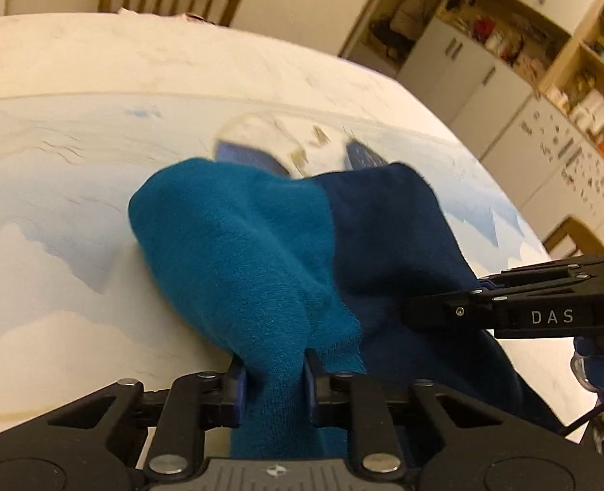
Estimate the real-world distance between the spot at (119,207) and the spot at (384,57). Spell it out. three hundred fourteen centimetres
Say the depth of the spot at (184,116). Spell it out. thirty-three centimetres
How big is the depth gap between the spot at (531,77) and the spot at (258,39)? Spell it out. one hundred thirty-one centimetres
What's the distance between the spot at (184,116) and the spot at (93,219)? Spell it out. sixteen centimetres
